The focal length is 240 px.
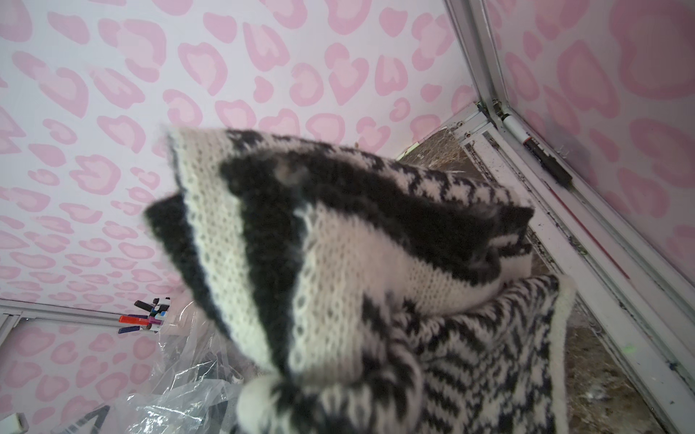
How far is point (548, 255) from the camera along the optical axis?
27.6 centimetres

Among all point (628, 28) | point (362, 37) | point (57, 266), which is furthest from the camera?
point (57, 266)

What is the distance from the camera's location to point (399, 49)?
0.355m

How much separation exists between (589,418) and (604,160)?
23.7 cm

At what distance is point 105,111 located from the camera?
1.209ft

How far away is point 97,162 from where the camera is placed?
0.426m

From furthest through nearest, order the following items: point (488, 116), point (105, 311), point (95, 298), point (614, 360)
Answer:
point (105, 311) > point (95, 298) > point (488, 116) > point (614, 360)

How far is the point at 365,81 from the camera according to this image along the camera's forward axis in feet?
1.254

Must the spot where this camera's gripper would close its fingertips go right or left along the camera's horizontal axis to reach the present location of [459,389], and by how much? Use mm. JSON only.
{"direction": "right", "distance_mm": 31}

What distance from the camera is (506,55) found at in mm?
330

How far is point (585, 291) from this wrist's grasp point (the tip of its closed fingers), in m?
0.291

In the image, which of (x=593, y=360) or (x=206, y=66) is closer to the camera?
(x=593, y=360)

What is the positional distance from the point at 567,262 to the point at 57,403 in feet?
3.932

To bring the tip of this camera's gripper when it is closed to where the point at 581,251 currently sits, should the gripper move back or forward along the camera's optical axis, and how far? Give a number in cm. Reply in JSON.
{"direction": "forward", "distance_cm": 17.5}

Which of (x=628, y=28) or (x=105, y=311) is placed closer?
(x=628, y=28)

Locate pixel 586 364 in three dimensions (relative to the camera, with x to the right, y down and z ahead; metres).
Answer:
(0.224, 0.127, 0.225)

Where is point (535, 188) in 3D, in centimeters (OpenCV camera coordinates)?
(25.1, -3.7, 32.0)

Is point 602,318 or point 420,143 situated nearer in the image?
point 602,318

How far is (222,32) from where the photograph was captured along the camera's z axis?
1.031 feet

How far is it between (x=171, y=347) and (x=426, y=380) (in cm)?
83.4

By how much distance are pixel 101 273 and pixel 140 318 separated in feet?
0.530

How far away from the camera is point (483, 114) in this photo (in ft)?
1.352

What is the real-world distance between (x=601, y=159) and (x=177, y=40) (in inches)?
20.59

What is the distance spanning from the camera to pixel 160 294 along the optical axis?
0.775m

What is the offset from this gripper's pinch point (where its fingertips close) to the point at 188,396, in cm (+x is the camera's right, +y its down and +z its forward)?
(-29.4, 26.2, 35.9)

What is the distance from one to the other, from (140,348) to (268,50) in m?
1.029

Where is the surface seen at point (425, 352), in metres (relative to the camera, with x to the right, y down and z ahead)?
(0.021, 0.032, 0.062)
